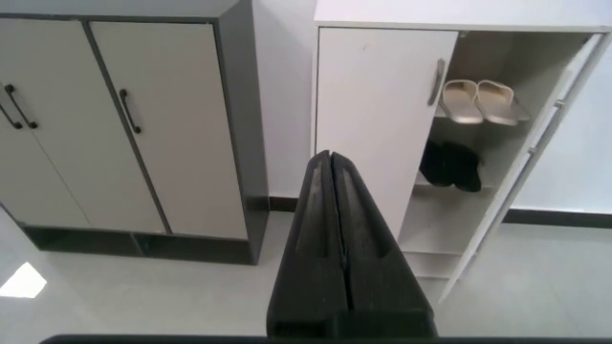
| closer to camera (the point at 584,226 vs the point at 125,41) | the point at 125,41 |
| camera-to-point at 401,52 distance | 55 cm |
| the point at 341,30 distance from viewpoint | 54 cm |
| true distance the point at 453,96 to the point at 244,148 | 50 cm |
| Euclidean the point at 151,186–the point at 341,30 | 60 cm |
